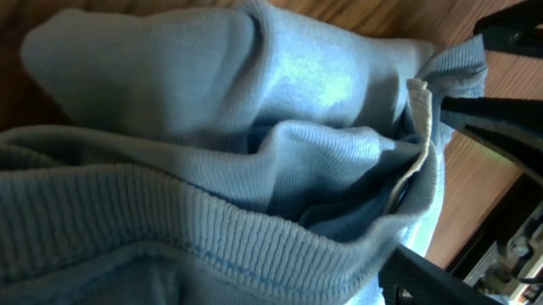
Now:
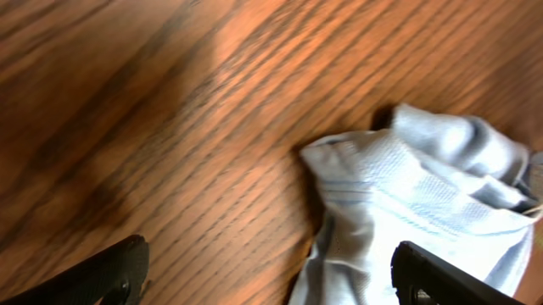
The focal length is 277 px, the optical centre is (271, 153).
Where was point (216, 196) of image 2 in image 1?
out of view
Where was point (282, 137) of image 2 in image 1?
out of view
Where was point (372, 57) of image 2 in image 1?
out of view
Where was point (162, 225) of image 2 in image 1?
out of view
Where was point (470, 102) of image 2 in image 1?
out of view
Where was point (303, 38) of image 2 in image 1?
out of view
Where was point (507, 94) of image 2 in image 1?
out of view
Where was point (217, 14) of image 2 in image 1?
out of view
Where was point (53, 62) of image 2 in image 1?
out of view
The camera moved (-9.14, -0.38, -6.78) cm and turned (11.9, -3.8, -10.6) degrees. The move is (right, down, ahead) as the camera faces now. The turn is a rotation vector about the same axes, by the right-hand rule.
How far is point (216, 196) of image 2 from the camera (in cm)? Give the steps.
Match in image 1: out of view, so can't triangulate
Estimated depth ≈ 11.8 cm
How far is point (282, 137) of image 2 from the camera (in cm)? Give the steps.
Match in image 1: out of view, so can't triangulate
Estimated depth ≈ 12.1 cm
